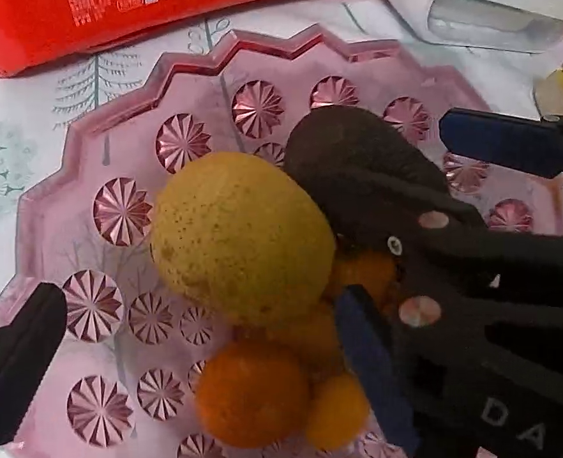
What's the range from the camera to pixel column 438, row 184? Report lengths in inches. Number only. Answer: 6.3
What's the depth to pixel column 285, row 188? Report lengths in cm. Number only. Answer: 13.7
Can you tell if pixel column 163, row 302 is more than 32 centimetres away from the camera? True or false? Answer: false
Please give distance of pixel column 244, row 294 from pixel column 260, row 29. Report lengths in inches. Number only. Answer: 8.9
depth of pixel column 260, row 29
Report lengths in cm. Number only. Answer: 27.4
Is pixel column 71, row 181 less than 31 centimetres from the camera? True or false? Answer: true
